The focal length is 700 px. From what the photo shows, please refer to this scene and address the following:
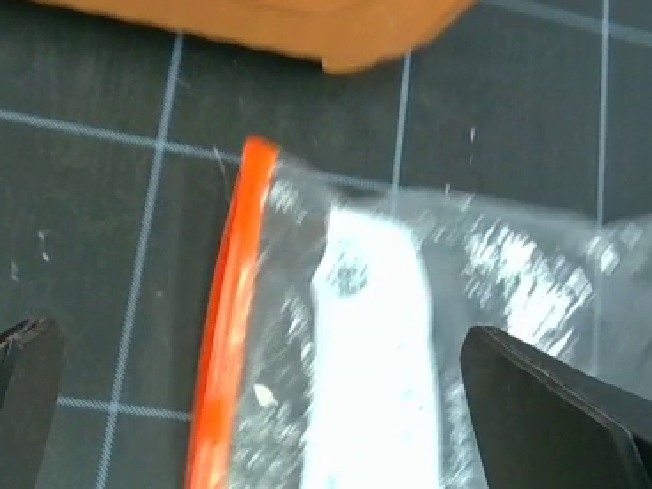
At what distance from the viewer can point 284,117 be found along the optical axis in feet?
1.00

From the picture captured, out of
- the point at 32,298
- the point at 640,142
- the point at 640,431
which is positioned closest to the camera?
the point at 640,431

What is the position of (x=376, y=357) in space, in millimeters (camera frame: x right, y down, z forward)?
(20, 45, 282)

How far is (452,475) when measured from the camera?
0.28m

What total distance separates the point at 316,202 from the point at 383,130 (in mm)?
49

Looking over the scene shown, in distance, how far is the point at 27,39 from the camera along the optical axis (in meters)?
0.28

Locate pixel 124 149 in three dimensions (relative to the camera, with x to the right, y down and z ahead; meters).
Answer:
(-0.083, -0.039, 0.282)

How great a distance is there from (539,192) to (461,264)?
0.209 feet

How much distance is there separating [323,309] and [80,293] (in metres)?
0.10

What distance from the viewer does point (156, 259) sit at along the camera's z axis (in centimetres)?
27.7

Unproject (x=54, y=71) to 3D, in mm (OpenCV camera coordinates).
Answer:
(-112, -71, 280)

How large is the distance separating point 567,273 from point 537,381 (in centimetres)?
22.8

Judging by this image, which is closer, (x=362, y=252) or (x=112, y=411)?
(x=112, y=411)

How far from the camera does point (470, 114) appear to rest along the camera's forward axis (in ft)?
1.09

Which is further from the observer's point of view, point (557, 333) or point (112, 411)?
point (557, 333)

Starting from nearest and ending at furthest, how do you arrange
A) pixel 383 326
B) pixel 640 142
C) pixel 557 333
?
pixel 383 326, pixel 557 333, pixel 640 142

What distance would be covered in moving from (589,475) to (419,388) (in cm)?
19.1

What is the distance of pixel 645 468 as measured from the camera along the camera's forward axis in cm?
8.2

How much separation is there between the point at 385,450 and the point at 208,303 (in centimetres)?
9.2

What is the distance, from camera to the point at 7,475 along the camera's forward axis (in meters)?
0.12

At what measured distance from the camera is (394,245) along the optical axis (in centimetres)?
29.0

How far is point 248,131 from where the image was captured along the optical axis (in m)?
0.30

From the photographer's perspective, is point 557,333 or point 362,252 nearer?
point 362,252
